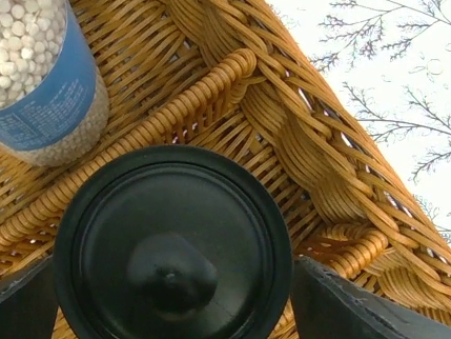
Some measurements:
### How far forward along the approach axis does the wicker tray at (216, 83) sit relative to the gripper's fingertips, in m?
0.066 m along the approach axis.

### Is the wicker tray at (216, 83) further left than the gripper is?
no

